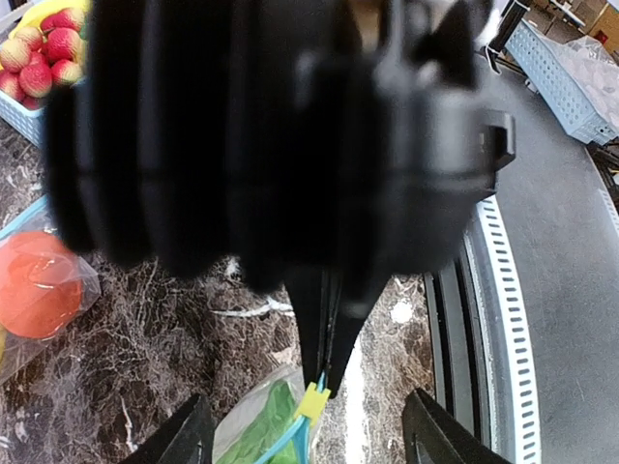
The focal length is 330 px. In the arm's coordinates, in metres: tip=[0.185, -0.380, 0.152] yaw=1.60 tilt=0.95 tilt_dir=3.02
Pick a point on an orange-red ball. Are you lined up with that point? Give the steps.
Orange-red ball: at (35, 285)
Spot straight below the gripper: (303, 408)
Offset right in the image ≈ -0.153 m
Offset up in the image ≈ 0.052 m
Image right, in the arm's axes = (cos(yaw), sin(yaw)) = (cos(1.60), sin(1.60)) = (-0.029, 1.000)
Image up, in the arm's axes = (-sin(yaw), cos(yaw)) = (-1.000, -0.029)
Move = offset right × image right + offset up × image up = -0.153 × (-0.029, 1.000) + 0.052 × (-1.000, -0.029) = (-0.048, -0.155) m
Target = tip + move = (0.185, -0.380) + (-0.048, -0.155) = (0.137, -0.535) m
Length of the move = √((-0.048)² + (-0.155)²) = 0.162 m
Lined up (within 0.02 m)? 0.162 ≥ 0.02, so no
